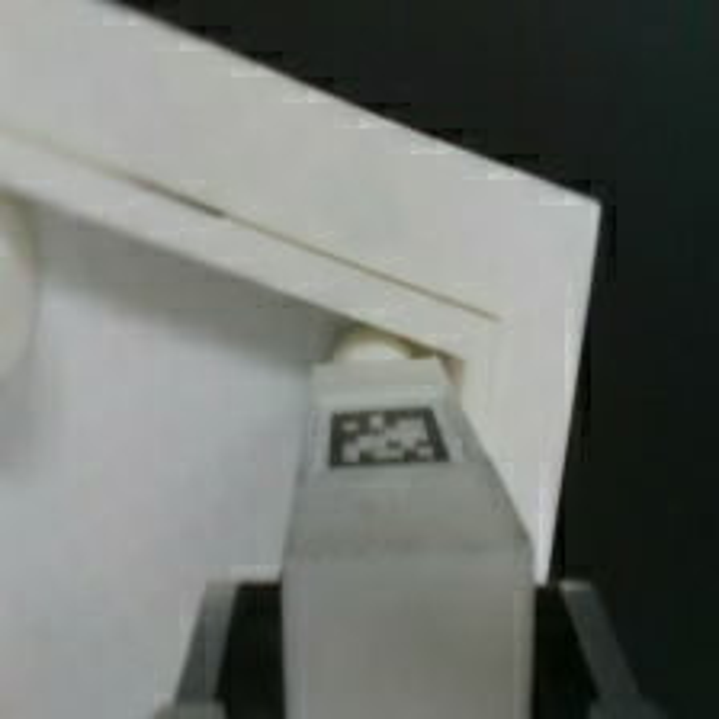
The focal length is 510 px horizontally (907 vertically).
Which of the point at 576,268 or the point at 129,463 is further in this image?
the point at 129,463

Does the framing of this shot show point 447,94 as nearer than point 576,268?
No

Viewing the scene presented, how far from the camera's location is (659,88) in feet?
0.48

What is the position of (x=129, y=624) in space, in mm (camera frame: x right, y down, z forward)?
(-72, 47, 156)

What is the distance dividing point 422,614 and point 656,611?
0.433 ft

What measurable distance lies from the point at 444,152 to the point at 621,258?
0.07m

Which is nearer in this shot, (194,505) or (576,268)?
(576,268)

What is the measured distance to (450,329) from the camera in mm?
124

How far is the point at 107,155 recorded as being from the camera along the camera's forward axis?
11.9 centimetres

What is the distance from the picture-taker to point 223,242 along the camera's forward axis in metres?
0.12

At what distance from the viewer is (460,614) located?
0.06 m

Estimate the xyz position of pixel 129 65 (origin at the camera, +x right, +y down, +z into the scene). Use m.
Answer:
(-0.054, -0.037, 0.117)

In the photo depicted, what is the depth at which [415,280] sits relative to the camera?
12.3 cm

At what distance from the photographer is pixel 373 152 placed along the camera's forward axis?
12.0cm

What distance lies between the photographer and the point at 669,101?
148mm

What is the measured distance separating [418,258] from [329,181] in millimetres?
24

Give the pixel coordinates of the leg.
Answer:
[396, 515]

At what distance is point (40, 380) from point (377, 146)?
0.11 meters
